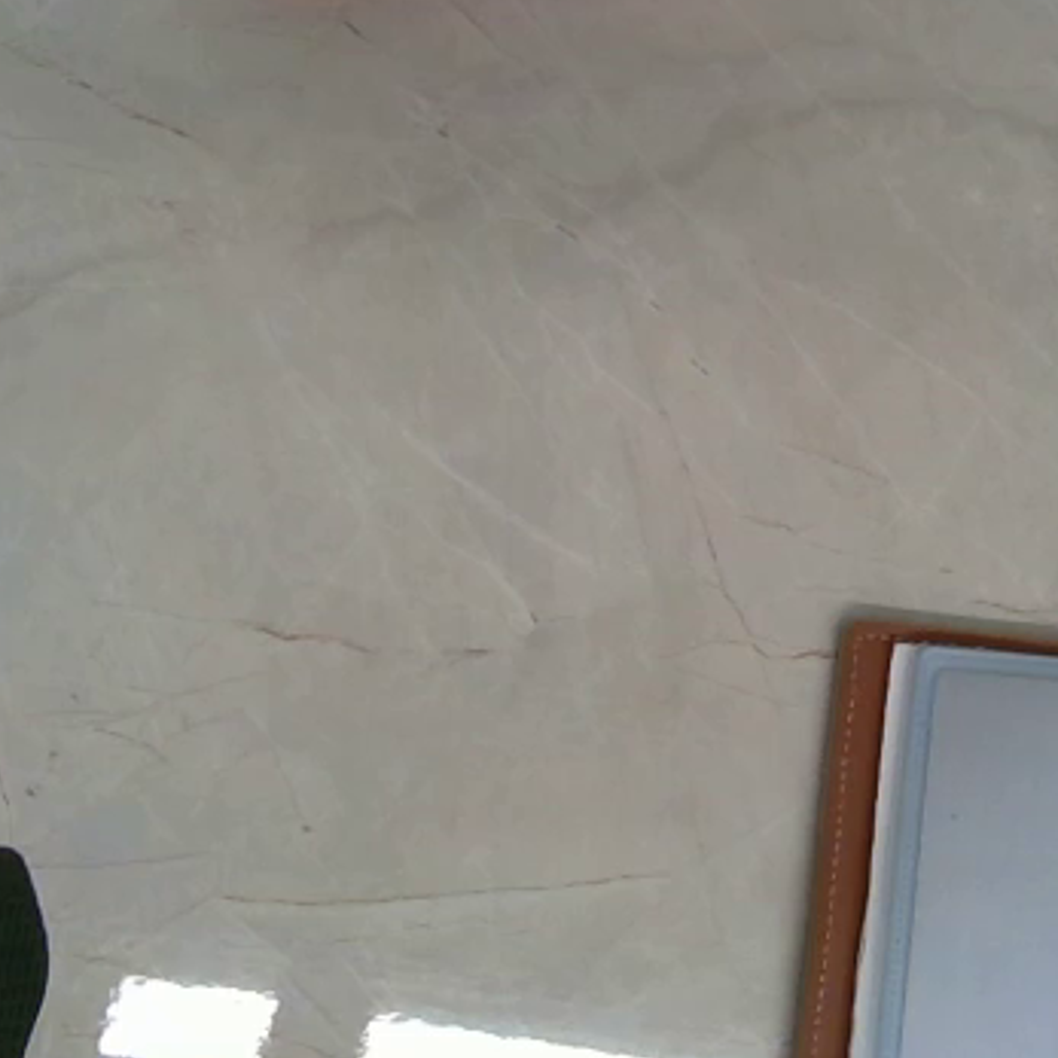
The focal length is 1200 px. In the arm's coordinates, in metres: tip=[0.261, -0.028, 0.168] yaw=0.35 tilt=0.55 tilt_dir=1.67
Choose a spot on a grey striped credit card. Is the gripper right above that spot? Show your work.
Grey striped credit card: pixel (1032, 876)
Going straight down, the gripper lands at: (506, 697)
Error right in the picture ~ 0.107 m
Error up in the picture ~ -0.038 m
Picture right, in the arm's axes = (cos(yaw), sin(yaw)) = (cos(0.35), sin(0.35)) = (0.939, 0.343)
Picture up, in the arm's axes = (-sin(yaw), cos(yaw)) = (-0.343, 0.939)
Move = error right * picture right + error up * picture up = 0.107 * (0.939, 0.343) + (-0.038) * (-0.343, 0.939) = (0.114, 0.001) m
Goal = tip + move = (0.261, -0.028) + (0.114, 0.001) = (0.375, -0.027) m
Length of the move = sqrt(0.114**2 + 0.001**2) = 0.114 m
Lined up (within 0.02 m)? 0.114 >= 0.02, so no
